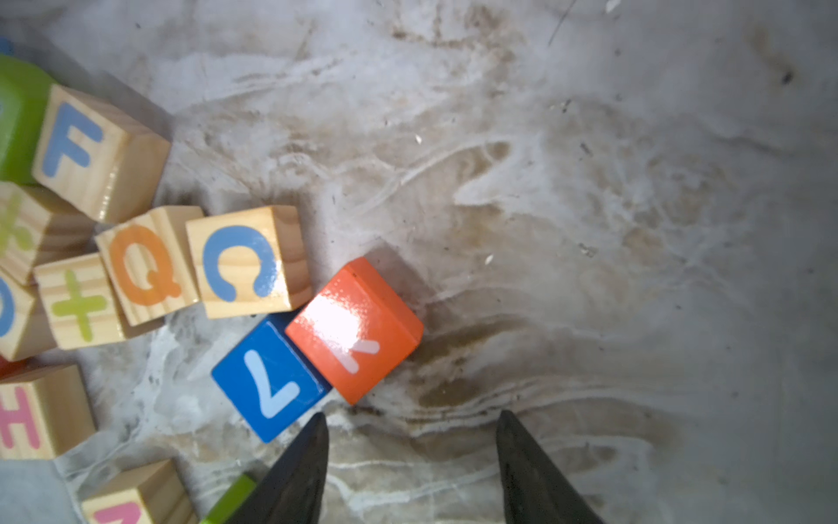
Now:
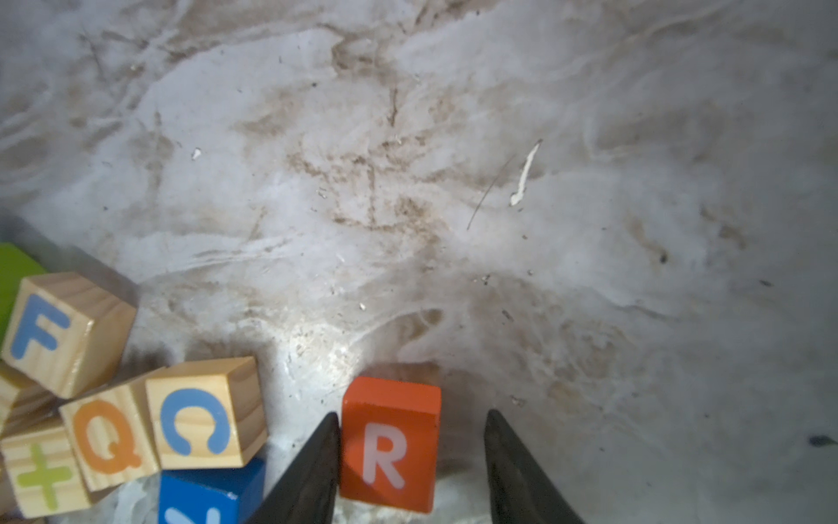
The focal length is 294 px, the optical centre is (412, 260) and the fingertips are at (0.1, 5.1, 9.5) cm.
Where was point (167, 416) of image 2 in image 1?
[210, 259]
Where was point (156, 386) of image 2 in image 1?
[196, 227]
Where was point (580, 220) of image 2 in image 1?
[689, 30]
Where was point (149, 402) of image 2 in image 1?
[190, 244]
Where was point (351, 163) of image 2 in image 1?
out of view
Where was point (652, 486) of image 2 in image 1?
[731, 350]
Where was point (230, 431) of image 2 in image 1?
[276, 270]
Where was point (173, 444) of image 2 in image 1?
[217, 290]
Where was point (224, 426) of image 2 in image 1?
[270, 265]
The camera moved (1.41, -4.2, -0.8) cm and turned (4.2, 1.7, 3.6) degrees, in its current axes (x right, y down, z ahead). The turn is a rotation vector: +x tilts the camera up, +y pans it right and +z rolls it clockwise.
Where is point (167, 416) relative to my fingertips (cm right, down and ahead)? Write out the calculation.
Match in image 1: (210, 259)
Lens distortion: small, but non-square pixels can throw off triangulation
Estimated depth ~ 9.5 cm
Right of the camera ~ -7.9 cm
Down from the camera ~ 4.7 cm
Offset = (right, down, depth) - fingertips = (-7.9, 4.7, 9.5) - (0.1, 5.1, 9.5) = (-8.0, -0.4, 0.0) cm
Is that point where the fingertips would close? no
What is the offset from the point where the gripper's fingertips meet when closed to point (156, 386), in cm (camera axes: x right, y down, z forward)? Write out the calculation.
Match in image 1: (196, 227)
Lens distortion: small, but non-square pixels can throw off triangulation
Estimated depth ~ 9.5 cm
Right of the camera ~ -8.3 cm
Down from the camera ~ 3.8 cm
Offset = (right, down, depth) - fingertips = (-8.3, 3.8, 9.5) - (0.1, 5.1, 9.5) = (-8.4, -1.3, 0.0) cm
Is that point where the fingertips would close? no
